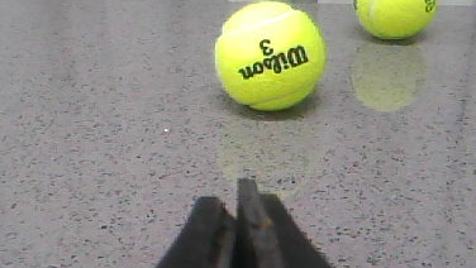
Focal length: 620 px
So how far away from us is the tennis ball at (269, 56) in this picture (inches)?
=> Its depth is about 14.7 in.
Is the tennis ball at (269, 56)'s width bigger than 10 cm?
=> Nope.
